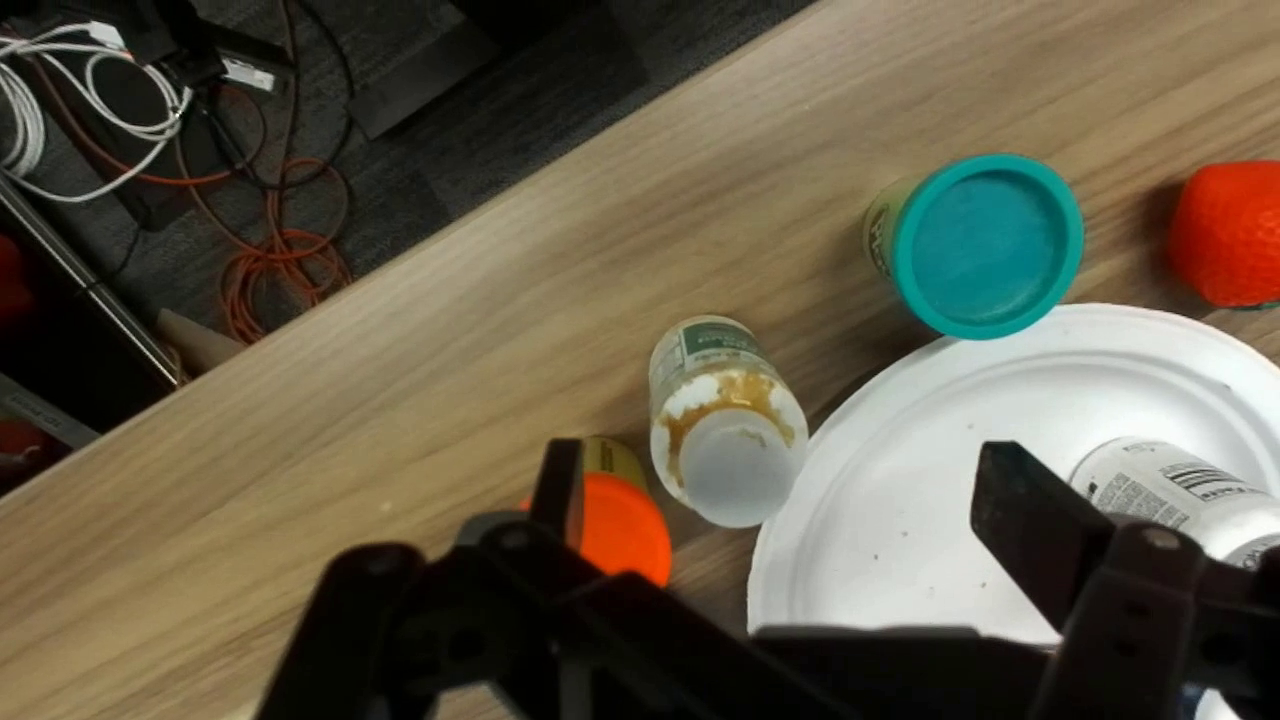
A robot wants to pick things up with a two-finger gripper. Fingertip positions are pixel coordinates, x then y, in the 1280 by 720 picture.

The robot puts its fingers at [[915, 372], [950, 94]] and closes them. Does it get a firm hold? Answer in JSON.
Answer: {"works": true}

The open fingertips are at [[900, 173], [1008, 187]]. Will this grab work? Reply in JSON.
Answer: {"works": false, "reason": "too_narrow"}

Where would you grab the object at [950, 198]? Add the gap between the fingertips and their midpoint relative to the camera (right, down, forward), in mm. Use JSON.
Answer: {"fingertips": [[907, 350], [984, 121]], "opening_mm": 73, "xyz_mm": [93, -39, 228]}

